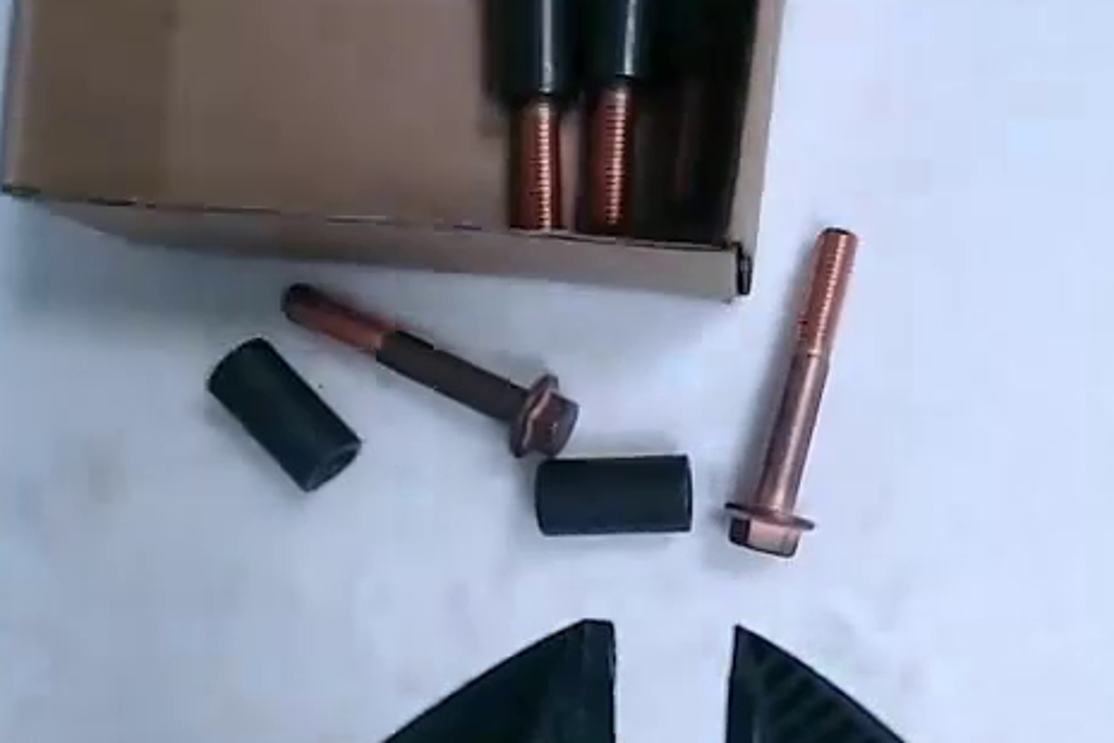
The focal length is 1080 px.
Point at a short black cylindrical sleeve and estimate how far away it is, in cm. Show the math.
Pixel: (281, 413)
Endpoints: (257, 440), (310, 388)
Apparent span = sqrt((310 - 257)**2 + (440 - 388)**2) = 74 px
Physical span ~ 1.7 cm
Depth = focal length * physical span / apparent span = 1080 * 1.7 / 74 = 24.8 cm
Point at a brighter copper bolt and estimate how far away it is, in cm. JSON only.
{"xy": [794, 387], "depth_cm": 24.7}
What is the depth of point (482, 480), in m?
0.26
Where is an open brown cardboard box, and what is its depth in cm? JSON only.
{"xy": [259, 70], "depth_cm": 26.3}
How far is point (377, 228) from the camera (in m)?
0.22
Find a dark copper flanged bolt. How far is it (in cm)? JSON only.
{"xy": [415, 367], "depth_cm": 25.1}
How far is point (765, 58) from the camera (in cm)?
20.5
